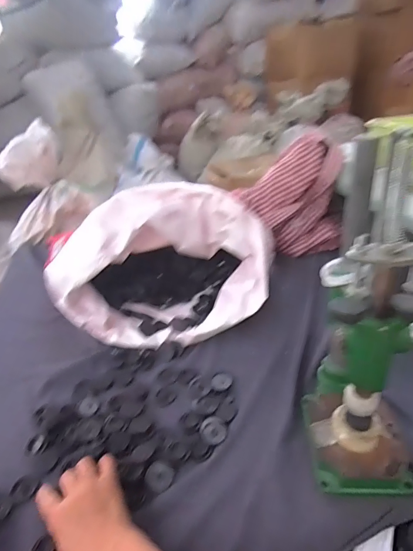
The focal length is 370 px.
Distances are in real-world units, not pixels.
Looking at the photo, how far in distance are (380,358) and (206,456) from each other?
0.268 meters

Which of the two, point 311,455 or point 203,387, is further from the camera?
point 203,387

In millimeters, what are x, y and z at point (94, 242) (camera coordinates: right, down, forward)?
(-199, -59, 654)

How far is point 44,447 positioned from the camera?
1.748 feet

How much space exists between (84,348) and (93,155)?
2.039m

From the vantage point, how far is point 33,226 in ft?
3.758

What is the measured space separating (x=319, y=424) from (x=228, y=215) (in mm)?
382

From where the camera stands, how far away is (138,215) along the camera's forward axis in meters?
0.674

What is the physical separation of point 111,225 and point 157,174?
1984mm

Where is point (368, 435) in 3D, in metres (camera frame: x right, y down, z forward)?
(0.203, 0.201, 0.461)

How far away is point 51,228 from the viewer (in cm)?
115.3

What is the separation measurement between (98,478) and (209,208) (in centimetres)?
47.2

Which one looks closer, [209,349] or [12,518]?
[12,518]

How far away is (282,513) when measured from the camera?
1.429ft

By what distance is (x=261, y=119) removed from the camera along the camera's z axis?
8.881 ft

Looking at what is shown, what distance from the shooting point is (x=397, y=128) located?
32.59 inches

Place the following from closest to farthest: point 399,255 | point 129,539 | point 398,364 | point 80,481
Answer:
point 399,255 → point 129,539 → point 80,481 → point 398,364

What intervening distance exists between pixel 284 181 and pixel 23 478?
0.782 metres

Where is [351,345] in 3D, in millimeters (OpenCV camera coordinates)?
(162, 78, 410)

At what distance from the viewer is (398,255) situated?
1.135 feet

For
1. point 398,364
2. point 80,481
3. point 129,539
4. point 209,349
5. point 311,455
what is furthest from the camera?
point 209,349

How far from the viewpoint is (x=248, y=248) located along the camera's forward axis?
2.312 ft

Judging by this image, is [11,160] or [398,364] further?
[11,160]
